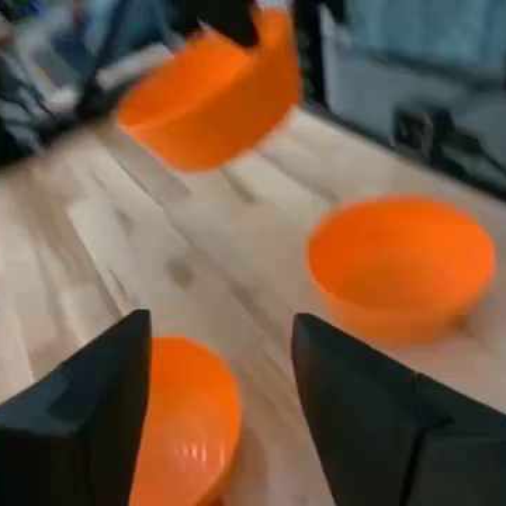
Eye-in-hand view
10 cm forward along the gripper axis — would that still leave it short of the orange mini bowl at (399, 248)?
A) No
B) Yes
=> B)
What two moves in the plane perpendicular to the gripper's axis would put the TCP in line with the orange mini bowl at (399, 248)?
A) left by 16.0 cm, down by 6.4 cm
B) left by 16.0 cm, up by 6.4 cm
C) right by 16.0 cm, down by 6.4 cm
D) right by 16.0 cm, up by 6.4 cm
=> C)
